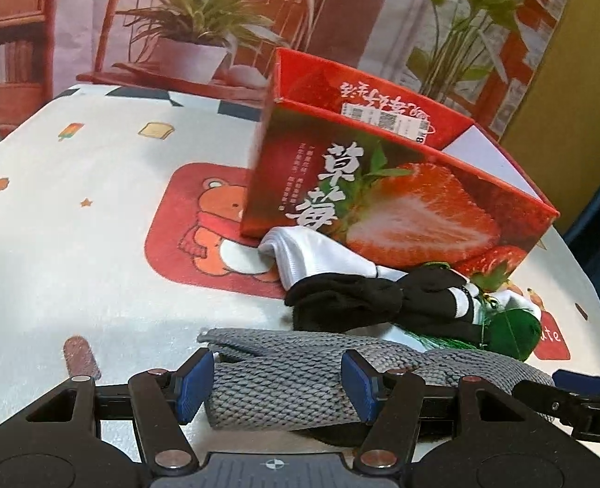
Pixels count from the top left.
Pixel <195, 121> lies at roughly seventeen inches from the camera.
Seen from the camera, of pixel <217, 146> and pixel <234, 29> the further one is pixel <234, 29>.
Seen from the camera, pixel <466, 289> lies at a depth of eleven inches.
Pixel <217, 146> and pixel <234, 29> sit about thirteen inches from each other.
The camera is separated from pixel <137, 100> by eighteen inches.
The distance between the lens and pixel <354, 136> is nine inches.
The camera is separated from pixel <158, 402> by three inches.
